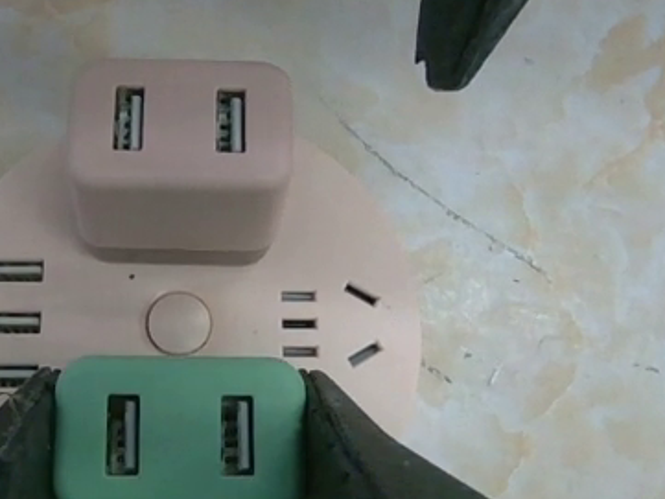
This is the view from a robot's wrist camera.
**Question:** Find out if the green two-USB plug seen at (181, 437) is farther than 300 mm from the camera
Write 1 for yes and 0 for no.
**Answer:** 0

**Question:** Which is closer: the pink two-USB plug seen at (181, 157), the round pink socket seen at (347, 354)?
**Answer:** pink two-USB plug

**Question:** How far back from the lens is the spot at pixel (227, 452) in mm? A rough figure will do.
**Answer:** 123

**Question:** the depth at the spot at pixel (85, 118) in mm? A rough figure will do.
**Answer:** 132

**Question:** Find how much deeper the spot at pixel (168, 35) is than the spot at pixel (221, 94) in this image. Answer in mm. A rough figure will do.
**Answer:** 88

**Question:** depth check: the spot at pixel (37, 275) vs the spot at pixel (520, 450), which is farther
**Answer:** spot at pixel (520, 450)

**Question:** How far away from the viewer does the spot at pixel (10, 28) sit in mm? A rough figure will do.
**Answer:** 220

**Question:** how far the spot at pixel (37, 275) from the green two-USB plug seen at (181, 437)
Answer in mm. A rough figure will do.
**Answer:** 68

